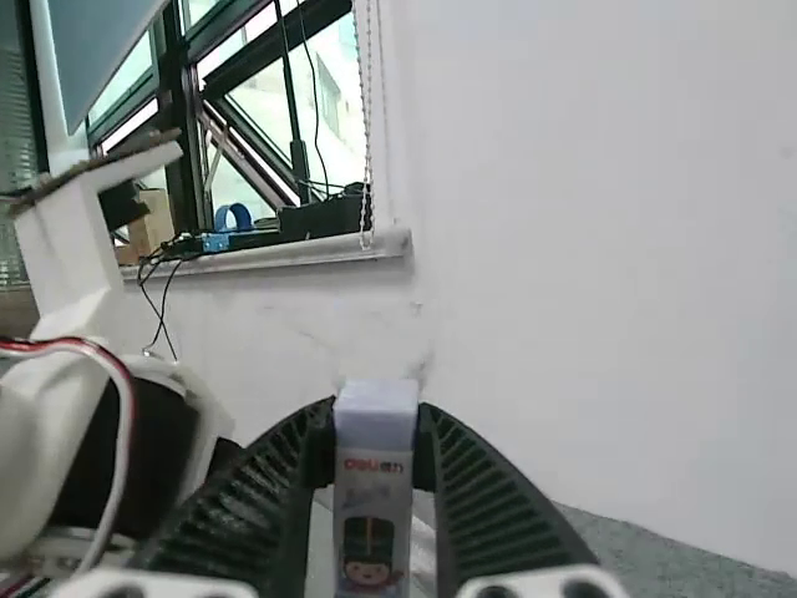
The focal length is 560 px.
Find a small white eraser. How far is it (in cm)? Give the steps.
Location: (375, 500)
Edge pixels: (334, 487), (412, 488)
Apparent span = sqrt((412 - 334)^2 + (488 - 487)^2) = 78 px
Physical span ≈ 1.7 cm
Distance from the camera = focal length * physical span / apparent span = 560 * 1.7 / 78 = 12.2 cm
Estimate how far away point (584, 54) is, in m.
0.446
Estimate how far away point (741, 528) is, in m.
0.409
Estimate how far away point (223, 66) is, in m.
1.046
